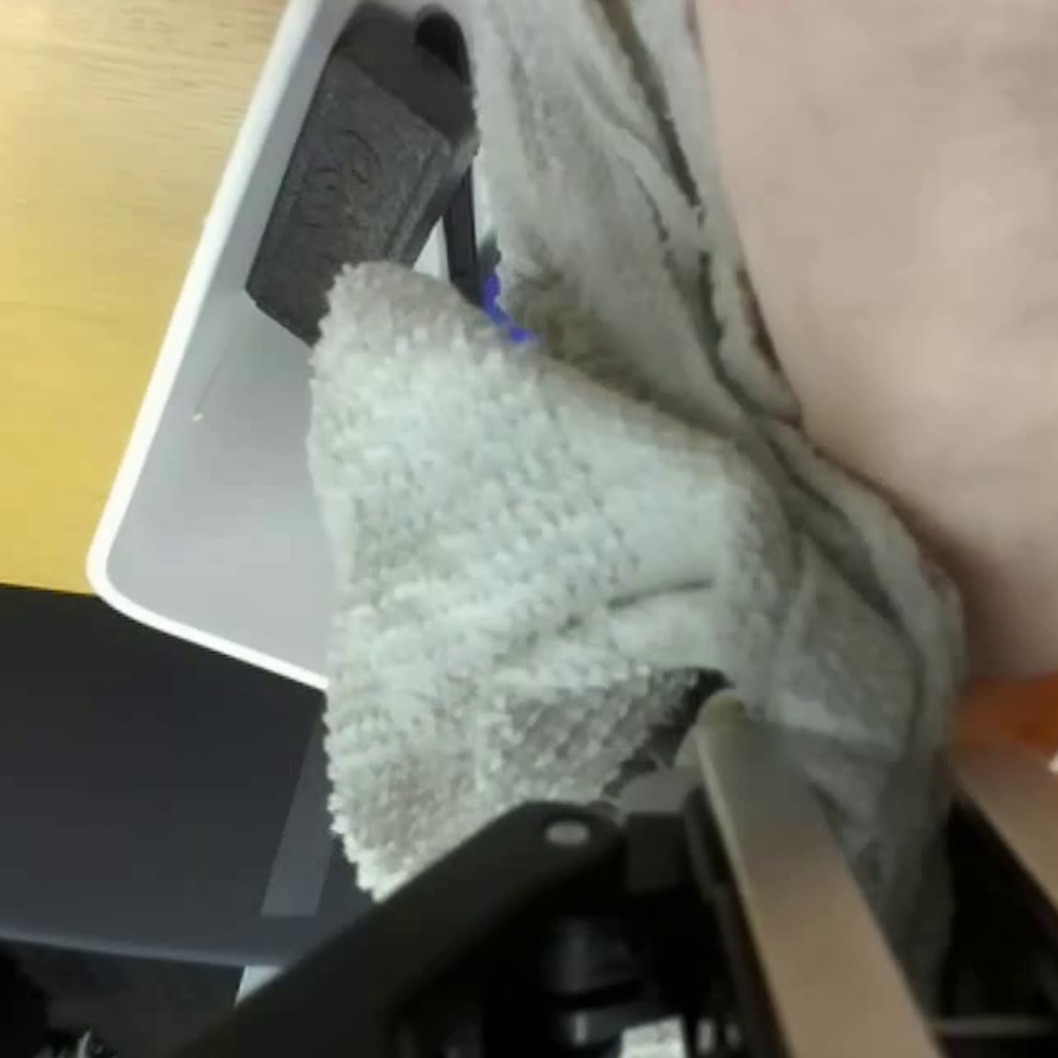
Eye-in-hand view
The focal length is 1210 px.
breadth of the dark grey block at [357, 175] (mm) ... 53
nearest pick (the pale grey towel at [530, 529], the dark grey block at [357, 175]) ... pale grey towel
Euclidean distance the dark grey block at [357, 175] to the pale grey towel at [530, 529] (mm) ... 309
